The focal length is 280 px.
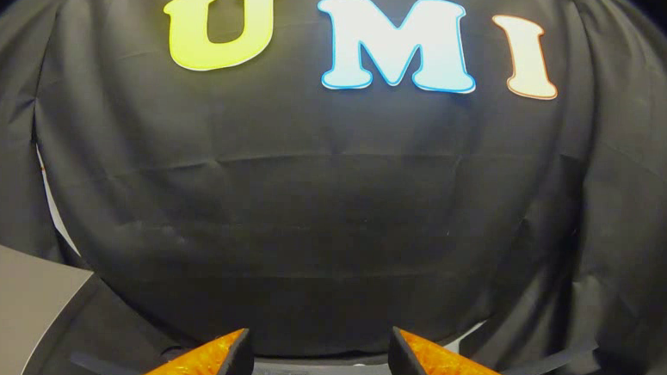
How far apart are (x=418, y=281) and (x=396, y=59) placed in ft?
2.379

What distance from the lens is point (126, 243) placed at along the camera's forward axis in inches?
27.19

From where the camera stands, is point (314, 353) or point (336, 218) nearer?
point (336, 218)

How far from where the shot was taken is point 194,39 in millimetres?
579

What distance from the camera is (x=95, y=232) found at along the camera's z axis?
64.2cm

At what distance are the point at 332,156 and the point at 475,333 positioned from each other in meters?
0.983

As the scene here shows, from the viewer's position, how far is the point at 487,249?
0.761 meters

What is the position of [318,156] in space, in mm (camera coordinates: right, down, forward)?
(-36, -87, 694)

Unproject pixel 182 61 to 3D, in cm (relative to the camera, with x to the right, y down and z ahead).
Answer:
(-38.6, -39.9, 59.5)

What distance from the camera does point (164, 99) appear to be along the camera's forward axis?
2.023ft

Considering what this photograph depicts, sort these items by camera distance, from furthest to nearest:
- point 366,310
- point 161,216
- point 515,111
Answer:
point 366,310 → point 161,216 → point 515,111

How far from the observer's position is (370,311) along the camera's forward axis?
0.841 m

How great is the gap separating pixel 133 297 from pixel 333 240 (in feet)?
2.444

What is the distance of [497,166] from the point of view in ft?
2.190

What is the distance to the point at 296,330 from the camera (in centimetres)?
85.2

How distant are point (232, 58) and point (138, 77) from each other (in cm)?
27.4

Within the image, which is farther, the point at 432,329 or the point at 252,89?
the point at 432,329

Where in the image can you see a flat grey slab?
[4,319]
